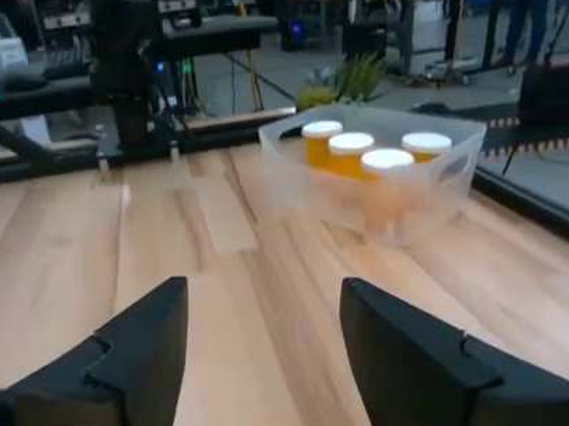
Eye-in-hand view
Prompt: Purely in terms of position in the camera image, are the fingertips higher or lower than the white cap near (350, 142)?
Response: lower

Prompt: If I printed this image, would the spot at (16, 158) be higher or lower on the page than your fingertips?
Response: higher

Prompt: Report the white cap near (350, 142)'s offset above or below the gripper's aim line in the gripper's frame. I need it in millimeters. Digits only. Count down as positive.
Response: 38

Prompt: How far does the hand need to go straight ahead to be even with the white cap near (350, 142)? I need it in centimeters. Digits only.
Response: 36.5

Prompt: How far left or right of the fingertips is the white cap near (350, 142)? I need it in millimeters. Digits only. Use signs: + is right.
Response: 112

